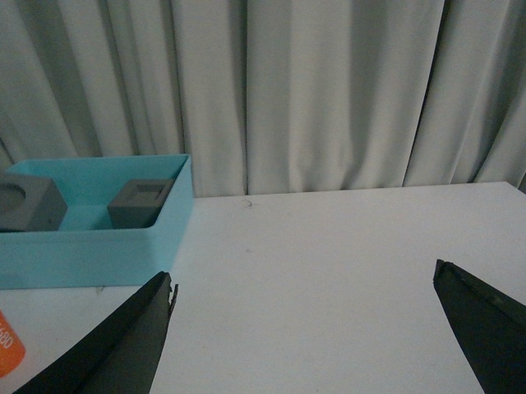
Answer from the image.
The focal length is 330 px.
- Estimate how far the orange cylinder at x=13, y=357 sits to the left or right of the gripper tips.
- Should be 28.0 cm to the left.
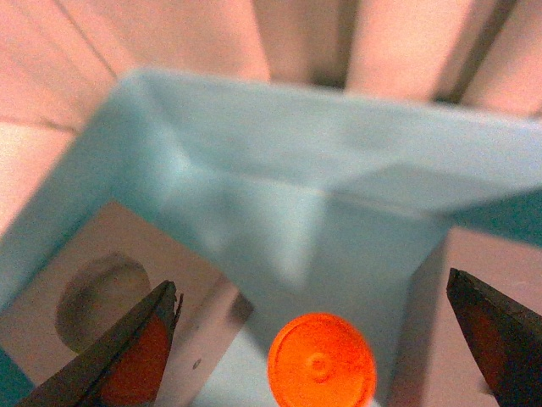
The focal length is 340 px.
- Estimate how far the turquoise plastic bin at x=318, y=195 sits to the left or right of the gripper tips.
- Should be 2.8 cm to the right.
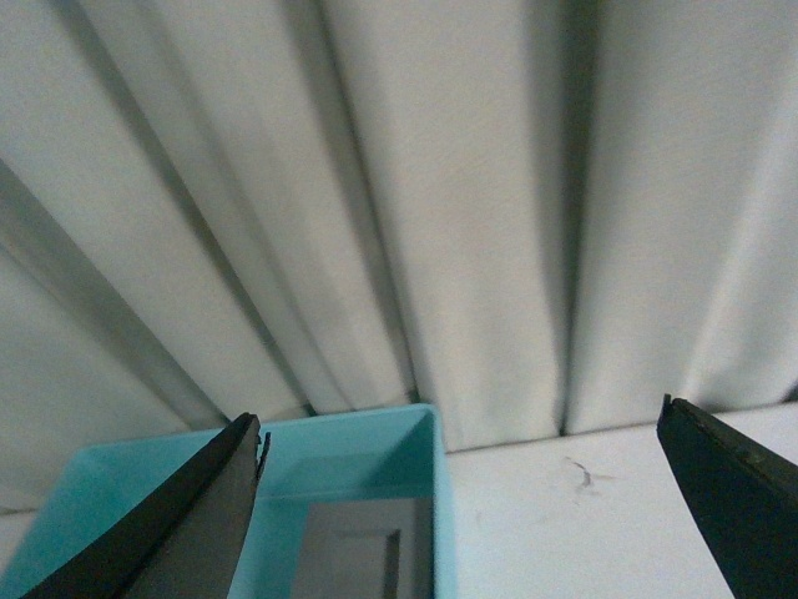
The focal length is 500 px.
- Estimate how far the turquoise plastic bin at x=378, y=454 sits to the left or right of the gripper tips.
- Should be 2.5 cm to the left.
